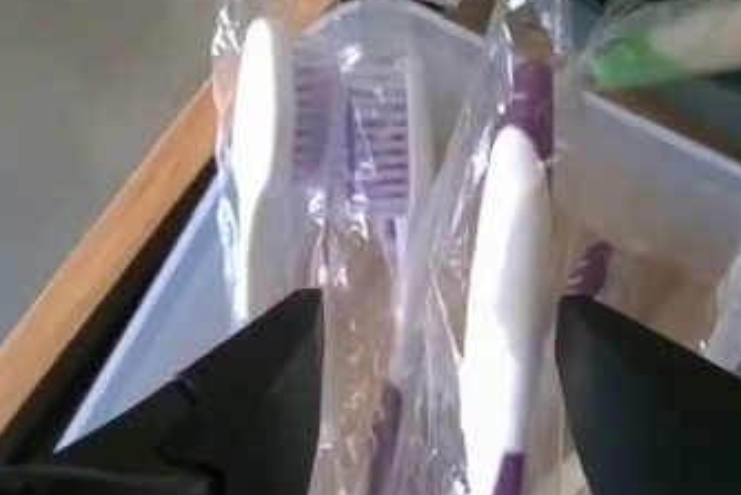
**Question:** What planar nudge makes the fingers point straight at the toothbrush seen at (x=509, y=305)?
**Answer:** About 0.9 cm right and 0.8 cm up.

